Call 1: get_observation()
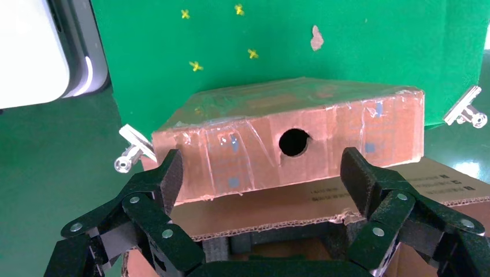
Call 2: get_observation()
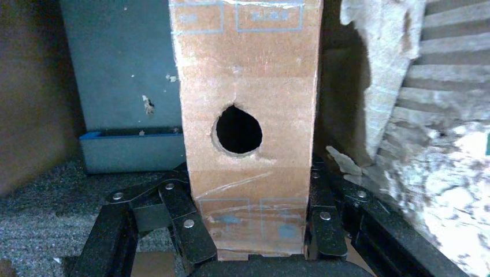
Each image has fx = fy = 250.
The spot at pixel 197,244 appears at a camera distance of 7.9 cm.
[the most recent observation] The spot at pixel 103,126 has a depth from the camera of 23.1 cm.
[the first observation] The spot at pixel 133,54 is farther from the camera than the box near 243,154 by 20.2 cm.
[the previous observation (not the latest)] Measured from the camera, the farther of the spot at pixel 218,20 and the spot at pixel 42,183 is the spot at pixel 42,183.
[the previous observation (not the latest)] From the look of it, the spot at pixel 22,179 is 41.2 cm from the camera.
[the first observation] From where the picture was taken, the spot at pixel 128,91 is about 36.9 cm away.
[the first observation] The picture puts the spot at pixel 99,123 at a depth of 38.8 cm.
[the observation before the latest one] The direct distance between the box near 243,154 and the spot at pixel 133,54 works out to 28.7 cm.
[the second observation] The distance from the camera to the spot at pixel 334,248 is 7.9 cm.
